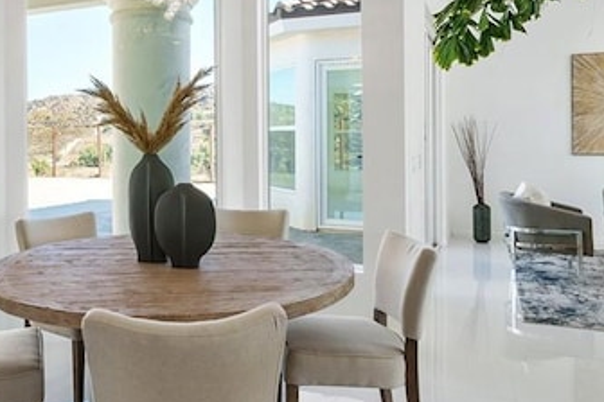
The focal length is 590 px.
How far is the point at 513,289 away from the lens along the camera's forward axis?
5386 millimetres

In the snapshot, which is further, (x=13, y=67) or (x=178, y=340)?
(x=13, y=67)

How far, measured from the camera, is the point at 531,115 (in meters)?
7.77

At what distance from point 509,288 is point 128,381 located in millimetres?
4528

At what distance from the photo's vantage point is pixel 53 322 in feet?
5.66

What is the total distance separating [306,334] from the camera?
244 centimetres

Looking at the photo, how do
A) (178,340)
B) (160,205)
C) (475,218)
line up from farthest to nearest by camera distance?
(475,218), (160,205), (178,340)

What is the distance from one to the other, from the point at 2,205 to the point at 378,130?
2.53 meters

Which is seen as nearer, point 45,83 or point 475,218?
point 45,83

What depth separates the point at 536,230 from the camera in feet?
19.4

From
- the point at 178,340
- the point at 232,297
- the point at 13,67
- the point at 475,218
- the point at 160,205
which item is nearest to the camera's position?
the point at 178,340

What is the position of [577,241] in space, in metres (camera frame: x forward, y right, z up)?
(5.85, 2.42, -0.33)

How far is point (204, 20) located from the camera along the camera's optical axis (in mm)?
4331

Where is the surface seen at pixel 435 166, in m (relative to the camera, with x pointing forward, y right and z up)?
(6.69, 1.41, 0.40)

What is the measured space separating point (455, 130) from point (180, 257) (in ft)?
20.4

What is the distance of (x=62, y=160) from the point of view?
13.0 feet

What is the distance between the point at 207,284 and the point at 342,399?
52.0 inches

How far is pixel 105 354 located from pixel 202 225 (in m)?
0.93

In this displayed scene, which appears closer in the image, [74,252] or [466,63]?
[466,63]

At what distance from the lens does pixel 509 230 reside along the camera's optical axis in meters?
6.21

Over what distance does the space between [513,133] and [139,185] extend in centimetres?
640

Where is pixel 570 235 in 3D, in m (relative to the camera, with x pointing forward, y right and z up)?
(5.89, 2.38, -0.28)

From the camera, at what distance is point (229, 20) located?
4.31m
